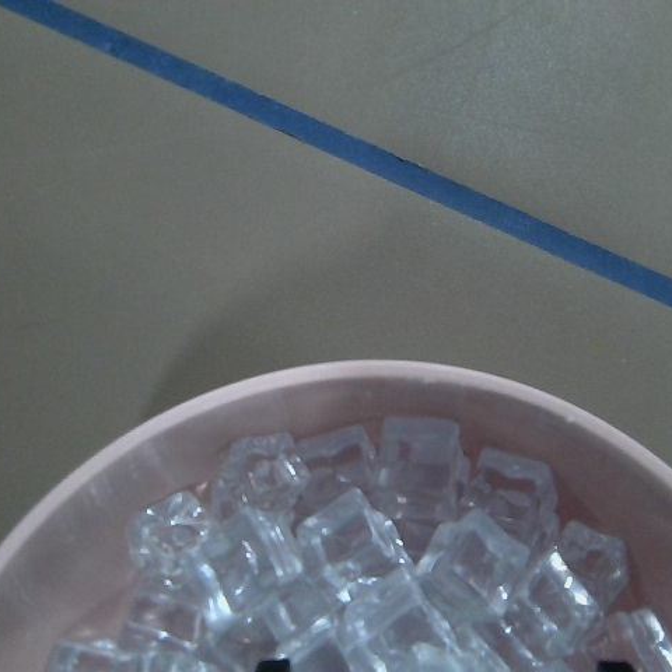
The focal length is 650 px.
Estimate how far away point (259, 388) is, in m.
0.141
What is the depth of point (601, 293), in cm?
24.5
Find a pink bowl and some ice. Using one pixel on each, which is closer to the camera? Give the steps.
Pink bowl: at (59, 567), depth ≈ 15.8 cm
Ice: at (591, 553), depth ≈ 18.8 cm
Comparison: 15.8 < 18.8
Closer to the camera: pink bowl
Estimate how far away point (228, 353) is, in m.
0.239
